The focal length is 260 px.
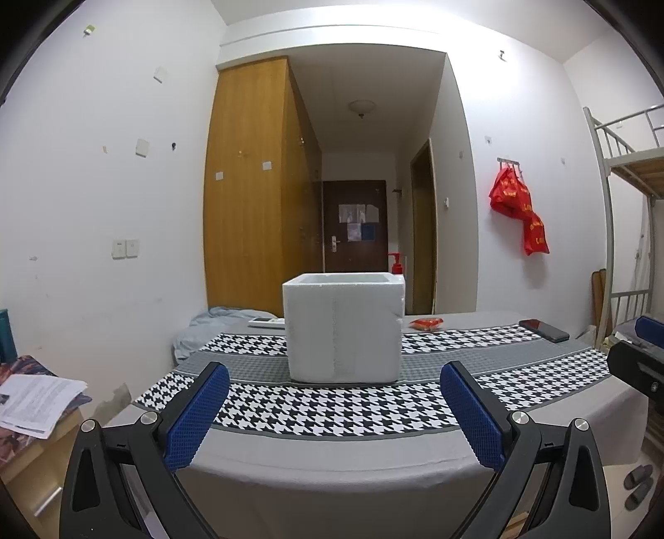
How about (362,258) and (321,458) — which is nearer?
(321,458)

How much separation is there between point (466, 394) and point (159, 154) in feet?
5.23

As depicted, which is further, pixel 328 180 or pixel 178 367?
pixel 328 180

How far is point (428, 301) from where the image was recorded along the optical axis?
116.74 inches

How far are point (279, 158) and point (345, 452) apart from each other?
5.526 ft

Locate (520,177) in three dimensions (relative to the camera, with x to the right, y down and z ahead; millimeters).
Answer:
(1308, -782, 1307)

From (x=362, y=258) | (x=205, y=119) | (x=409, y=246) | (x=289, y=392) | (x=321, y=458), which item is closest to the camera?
(x=321, y=458)

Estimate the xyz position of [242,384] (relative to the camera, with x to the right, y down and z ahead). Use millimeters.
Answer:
(-151, 159, 386)

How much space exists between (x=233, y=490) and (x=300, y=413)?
14.3 centimetres

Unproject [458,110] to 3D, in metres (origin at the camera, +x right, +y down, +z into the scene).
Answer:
(0.906, -1.295, 1.359)

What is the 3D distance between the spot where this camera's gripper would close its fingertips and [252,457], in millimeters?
195

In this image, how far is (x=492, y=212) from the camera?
1.37m

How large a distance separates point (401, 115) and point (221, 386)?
3259 millimetres

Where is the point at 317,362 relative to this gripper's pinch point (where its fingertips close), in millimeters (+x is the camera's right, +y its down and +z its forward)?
(-25, 79, 252)

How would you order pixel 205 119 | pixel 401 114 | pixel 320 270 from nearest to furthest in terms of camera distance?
pixel 205 119
pixel 401 114
pixel 320 270

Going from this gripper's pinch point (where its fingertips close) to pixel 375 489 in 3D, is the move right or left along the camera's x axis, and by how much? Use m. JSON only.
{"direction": "right", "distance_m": 0.040}

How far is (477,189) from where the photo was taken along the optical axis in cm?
136.0

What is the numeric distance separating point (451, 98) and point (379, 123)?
150.2 centimetres

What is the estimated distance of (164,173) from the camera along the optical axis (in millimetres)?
1108

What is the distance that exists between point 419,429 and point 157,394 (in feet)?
1.30

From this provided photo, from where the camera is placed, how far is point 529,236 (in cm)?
131.1

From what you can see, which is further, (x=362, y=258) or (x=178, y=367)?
(x=362, y=258)

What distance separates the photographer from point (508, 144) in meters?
1.28

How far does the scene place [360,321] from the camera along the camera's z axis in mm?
368

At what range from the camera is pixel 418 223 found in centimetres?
287.8

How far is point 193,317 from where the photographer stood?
149.5cm

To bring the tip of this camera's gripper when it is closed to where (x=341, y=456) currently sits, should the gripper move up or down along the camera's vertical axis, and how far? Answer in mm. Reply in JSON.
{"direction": "down", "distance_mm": 144}
